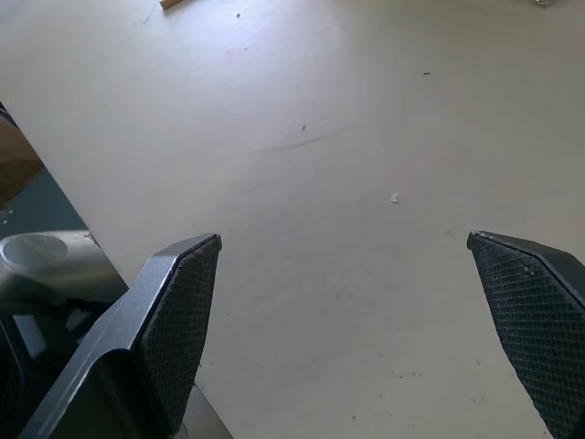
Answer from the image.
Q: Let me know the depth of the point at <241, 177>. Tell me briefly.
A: Maybe 212 millimeters.
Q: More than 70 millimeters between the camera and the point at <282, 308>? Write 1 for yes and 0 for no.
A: 1
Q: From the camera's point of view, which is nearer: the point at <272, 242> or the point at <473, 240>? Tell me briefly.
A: That would be the point at <473, 240>.
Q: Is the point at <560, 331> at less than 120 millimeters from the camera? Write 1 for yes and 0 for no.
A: 1
